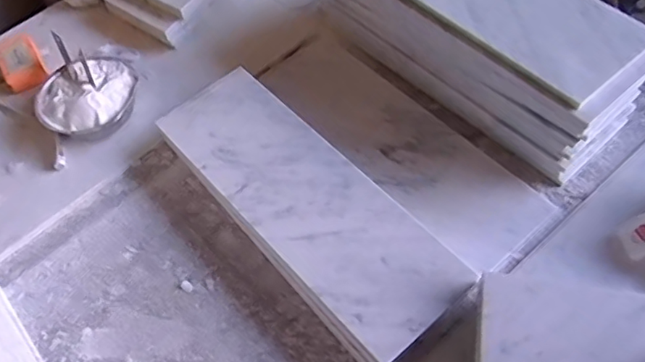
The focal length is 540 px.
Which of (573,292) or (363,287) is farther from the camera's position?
(363,287)

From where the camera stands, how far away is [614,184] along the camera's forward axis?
722 millimetres

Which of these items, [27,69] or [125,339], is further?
[27,69]

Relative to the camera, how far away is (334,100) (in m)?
0.838

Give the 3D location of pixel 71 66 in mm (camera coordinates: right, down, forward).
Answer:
(-382, -171, 836)

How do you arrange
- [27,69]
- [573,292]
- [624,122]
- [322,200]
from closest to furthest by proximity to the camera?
[573,292]
[322,200]
[624,122]
[27,69]

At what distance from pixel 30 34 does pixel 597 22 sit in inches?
34.69

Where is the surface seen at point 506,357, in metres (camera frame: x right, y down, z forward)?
(0.181, 0.174, 0.527)

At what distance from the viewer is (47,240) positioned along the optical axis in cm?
73.6

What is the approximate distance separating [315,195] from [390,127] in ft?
0.602

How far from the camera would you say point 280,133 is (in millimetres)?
743

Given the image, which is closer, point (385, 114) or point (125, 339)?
point (125, 339)

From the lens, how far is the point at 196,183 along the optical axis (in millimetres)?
773

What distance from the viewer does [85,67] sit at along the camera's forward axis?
0.813 m

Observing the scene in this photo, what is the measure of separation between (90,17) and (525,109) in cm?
73.8

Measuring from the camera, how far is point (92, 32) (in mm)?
944

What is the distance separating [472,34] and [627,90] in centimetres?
18.6

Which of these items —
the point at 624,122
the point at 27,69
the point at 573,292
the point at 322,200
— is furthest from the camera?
the point at 27,69

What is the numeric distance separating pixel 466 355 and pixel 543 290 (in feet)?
0.352

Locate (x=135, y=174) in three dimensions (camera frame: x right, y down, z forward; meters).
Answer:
(-0.272, -0.009, 0.788)

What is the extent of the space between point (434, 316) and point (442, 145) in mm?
272

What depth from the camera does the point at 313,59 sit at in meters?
0.863

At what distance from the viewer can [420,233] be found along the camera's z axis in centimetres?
64.4
